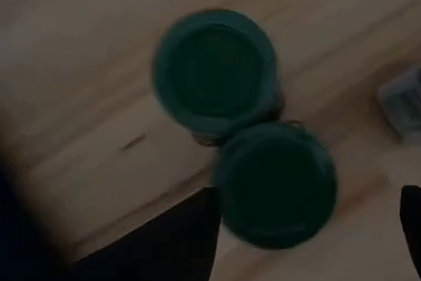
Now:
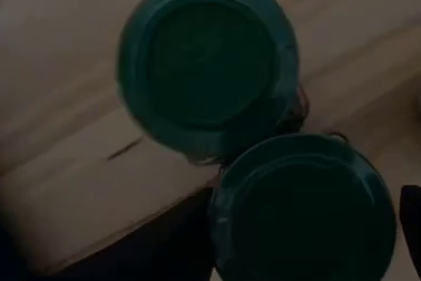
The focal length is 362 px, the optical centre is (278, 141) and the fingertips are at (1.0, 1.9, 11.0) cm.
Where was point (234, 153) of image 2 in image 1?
[231, 134]
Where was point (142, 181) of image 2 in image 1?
[151, 167]
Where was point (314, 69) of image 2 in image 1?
[294, 69]
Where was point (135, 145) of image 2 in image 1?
[143, 138]
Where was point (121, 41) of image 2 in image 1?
[154, 58]
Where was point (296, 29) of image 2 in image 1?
[275, 41]
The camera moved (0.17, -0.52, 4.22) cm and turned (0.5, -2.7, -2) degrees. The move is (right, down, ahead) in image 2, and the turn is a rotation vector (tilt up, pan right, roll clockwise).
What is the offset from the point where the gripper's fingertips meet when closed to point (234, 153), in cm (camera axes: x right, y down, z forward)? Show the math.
In image 1: (231, 134)
Lens distortion: small
Corrected for the turn = (231, 134) rotated by (-0.5, 2.7, 2) degrees = (248, 136)
Shift in y = 136 - 153 = -17 px
Pixels from centre = 136 - 141 = -5 px
Depth = (focal length * move down - pixels from centre * move ahead) / shift = (362 * (-0.52) - (-5) * 4.22) / (-17) = (-188.24 - (-21.1)) / (-17) = -167.14 / (-17) = 9.8 cm
Right of the camera = (x - centre x) * depth / focal length = (234 - 278) * 9.8 / 362 = -1.2 cm
Down from the camera = (y - centre y) * depth / focal length = (153 - 141) * 9.8 / 362 = 0.3 cm
From the fingertips = (right, down, depth) - fingertips = (-1.2, 0.3, 9.8) - (1.0, 1.9, 11.0) = (-2.2, -1.6, -1.2) cm
Is that point where the fingertips would close? no
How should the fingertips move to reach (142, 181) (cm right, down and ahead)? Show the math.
In image 1: (151, 167)
Lens distortion: small
Corrected for the turn = (151, 167) rotated by (-0.5, 2.7, 2) degrees = (169, 166)
Shift in x = 169 - 142 = 27 px
Pixels from centre = 169 - 278 = -109 px
Depth = (focal length * move right - pixels from centre * move ahead) / shift = (362 * 0.17 - (-109) * 4.22) / 27 = (61.54 - (-459.98)) / 27 = 521.52 / 27 = 19.3 cm
Right of the camera = (x - centre x) * depth / focal length = (142 - 278) * 19.3 / 362 = -7.3 cm
Down from the camera = (y - centre y) * depth / focal length = (181 - 141) * 19.3 / 362 = 2.1 cm
From the fingertips = (right, down, depth) - fingertips = (-7.3, 2.1, 19.3) - (1.0, 1.9, 11.0) = (-8.3, 0.2, 8.3) cm
Is that point where the fingertips would close? no
